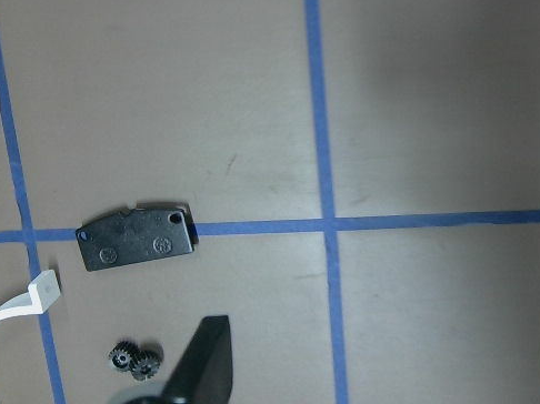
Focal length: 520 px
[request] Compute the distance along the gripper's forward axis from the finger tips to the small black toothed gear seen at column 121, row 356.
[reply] 24.0 centimeters
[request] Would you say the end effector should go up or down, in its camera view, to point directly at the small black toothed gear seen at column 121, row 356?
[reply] down
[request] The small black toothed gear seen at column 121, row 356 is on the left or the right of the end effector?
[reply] left
